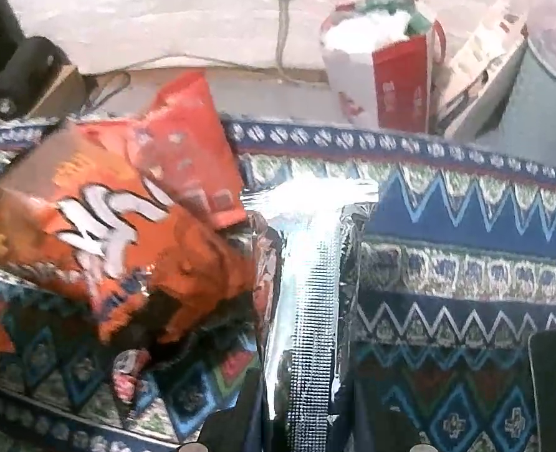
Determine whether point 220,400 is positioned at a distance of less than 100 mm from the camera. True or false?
False.
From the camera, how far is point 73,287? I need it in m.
Roughly 0.188 m.
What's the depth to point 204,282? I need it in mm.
Roughly 179 mm.
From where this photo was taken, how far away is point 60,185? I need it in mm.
Roughly 150 mm.
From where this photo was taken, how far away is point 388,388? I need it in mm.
Roughly 183 mm.
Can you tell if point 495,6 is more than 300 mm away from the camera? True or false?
True.
